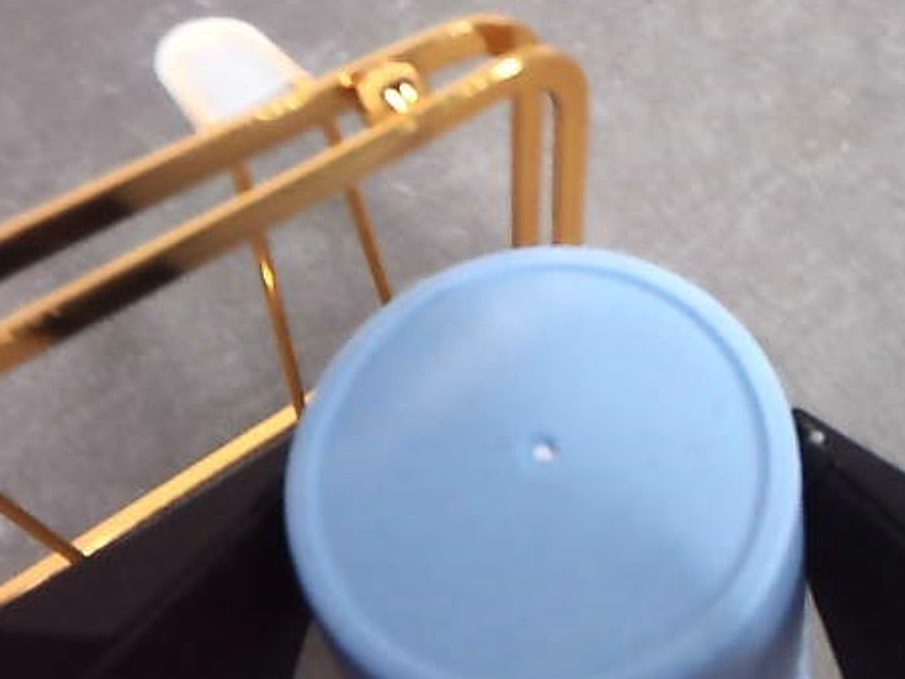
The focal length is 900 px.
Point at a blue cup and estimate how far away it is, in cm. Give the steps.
Location: (544, 470)
Opposite edges: (286, 493), (798, 493)
Span in pixels = 798 - 286 = 512 px
Physical span ~ 5.3 cm
Distance from the camera = focal length * physical span / span in pixels = 900 * 5.3 / 512 = 9.3 cm
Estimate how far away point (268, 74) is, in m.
0.157
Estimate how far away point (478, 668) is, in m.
0.082
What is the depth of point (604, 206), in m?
0.326
